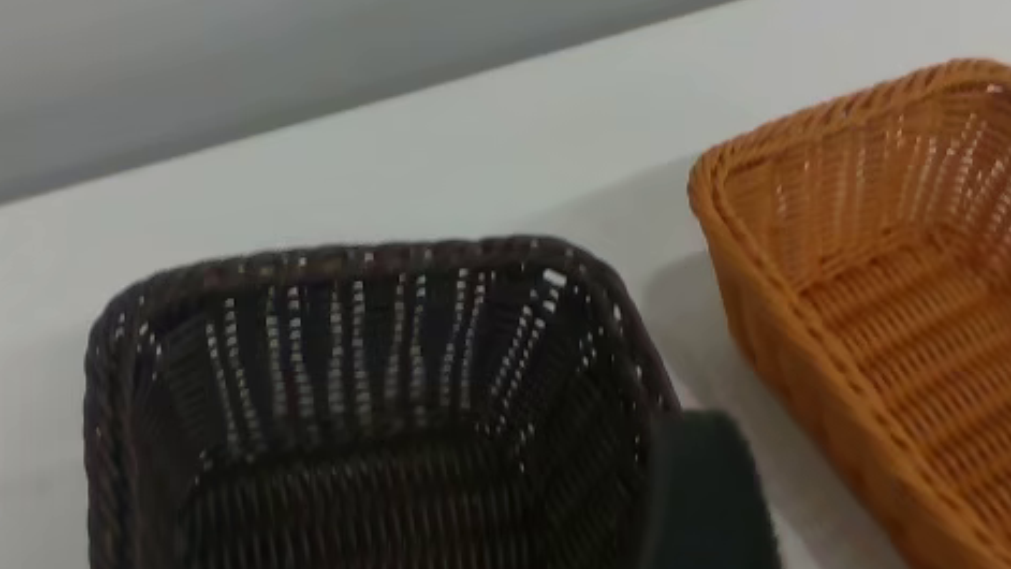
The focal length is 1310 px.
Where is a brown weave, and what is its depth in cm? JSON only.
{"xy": [365, 458], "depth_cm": 55.3}
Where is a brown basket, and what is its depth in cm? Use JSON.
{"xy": [939, 247], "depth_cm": 67.0}
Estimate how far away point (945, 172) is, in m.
0.67
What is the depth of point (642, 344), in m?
0.50
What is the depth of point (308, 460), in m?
0.55
